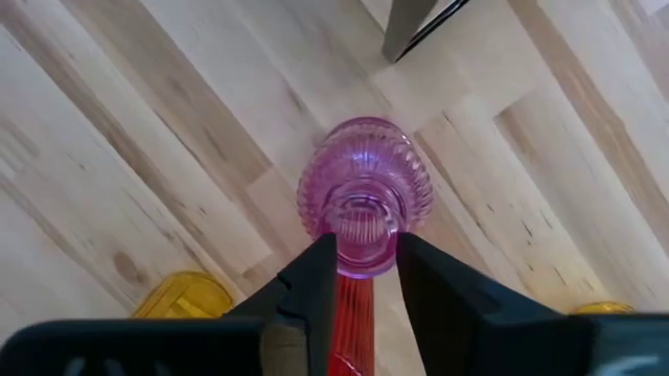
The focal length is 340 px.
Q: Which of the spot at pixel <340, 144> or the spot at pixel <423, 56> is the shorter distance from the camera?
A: The spot at pixel <340, 144>.
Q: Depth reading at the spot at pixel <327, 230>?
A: Approx. 12.6 cm.
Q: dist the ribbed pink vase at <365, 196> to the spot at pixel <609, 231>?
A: Approx. 20.4 cm.
